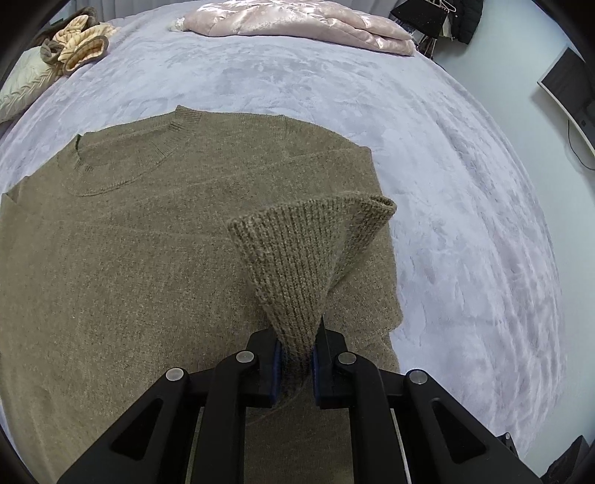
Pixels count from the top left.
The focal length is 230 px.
How far do you reckon the brown sweater at pixel column 130, row 238 is from the lavender bedspread at pixel column 465, row 209? (Unit: cm)
32.4 cm
How far do you reckon the sleeve at pixel column 298, row 268 is from the neckline at pixel column 121, row 164? (Unit: cm)
18.6 cm
How far do you reckon the spot at column 417, row 186 is from the spot at column 186, row 127? (Unit: cm)
22.8 cm
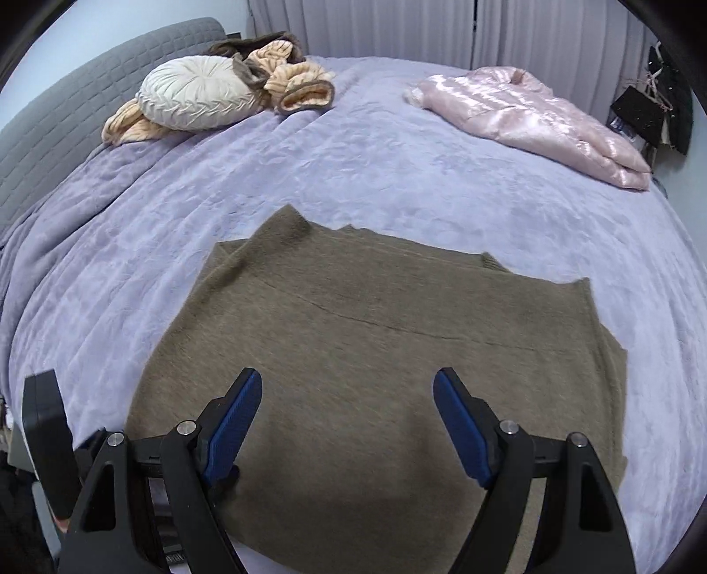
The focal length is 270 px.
How far do you reckon the round cream cushion at pixel column 199, row 93 is from the spot at column 414, row 510? (Unit: cm)
77.2 cm
How far do you reckon the shiny pink jacket at pixel column 530, row 115 is from the sweater at pixel column 376, row 353? (Unit: cm)
53.1 cm
How far do you reckon the spot at column 119, row 301 is from the spot at column 253, row 130? (Unit: cm)
44.3 cm
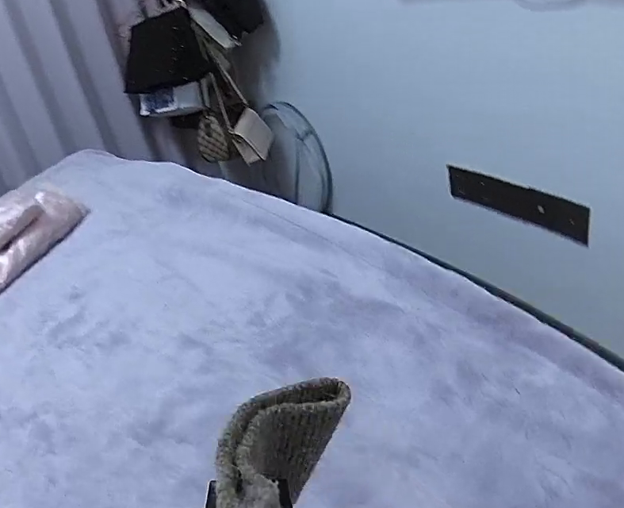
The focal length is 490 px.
How far do you reckon the lavender bed cover at pixel column 415, row 348 is from the spot at column 415, row 306? (Unit: cm)
4.2 cm
How far do you reckon the spot at column 457, row 463 is from the spot at column 20, row 151? (Unit: cm)
174.1 cm
How far do you reckon the spot at column 94, row 482 is from the spot at column 109, row 37? (Unit: cm)
177.5 cm
